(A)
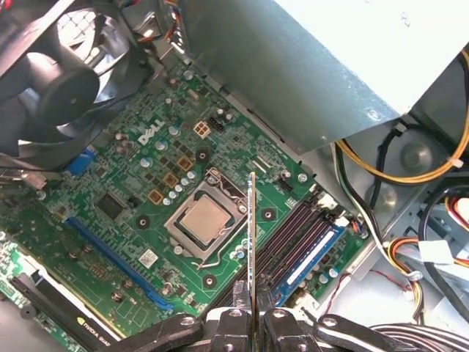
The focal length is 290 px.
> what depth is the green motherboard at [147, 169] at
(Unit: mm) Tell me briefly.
246 mm, roughly.
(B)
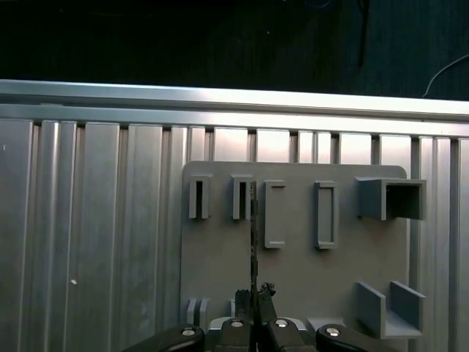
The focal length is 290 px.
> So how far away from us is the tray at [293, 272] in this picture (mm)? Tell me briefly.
261 mm.
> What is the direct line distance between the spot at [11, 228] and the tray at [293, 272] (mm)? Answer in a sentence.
I'd say 256 mm.
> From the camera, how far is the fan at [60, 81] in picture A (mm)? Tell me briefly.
Roughly 133 mm.
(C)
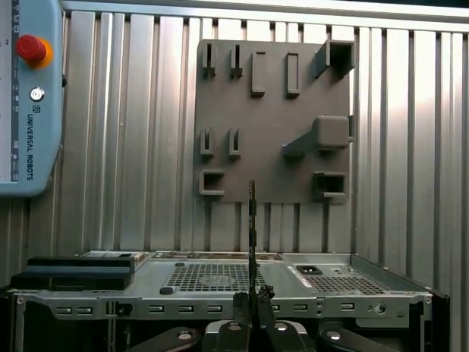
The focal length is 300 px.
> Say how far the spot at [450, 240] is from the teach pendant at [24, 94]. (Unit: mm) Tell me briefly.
About 585 mm, straight-line.
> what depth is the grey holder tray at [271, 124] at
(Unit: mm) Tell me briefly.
401 mm.
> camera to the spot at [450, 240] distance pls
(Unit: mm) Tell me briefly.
Approximately 414 mm.
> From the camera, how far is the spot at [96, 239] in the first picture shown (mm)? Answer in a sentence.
It's 237 mm away.
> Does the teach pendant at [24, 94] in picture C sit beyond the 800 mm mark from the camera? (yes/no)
No.
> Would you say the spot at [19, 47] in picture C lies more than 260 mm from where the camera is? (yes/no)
Yes.
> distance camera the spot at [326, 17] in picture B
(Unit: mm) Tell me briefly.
About 1094 mm from the camera.
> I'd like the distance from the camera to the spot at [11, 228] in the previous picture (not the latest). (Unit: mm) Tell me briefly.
Approximately 258 mm.
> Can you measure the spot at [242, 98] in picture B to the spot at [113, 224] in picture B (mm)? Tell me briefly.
Roughly 165 mm.
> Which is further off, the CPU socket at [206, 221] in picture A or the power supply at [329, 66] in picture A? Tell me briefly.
the CPU socket
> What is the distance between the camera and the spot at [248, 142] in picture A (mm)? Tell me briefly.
Approximately 251 mm.
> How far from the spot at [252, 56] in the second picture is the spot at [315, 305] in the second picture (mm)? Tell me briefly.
Approximately 987 mm.
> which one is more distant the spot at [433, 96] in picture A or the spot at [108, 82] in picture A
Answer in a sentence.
The spot at [433, 96] in picture A is the farther one.
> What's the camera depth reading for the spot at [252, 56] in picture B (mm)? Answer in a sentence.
The spot at [252, 56] in picture B sits about 1069 mm away.
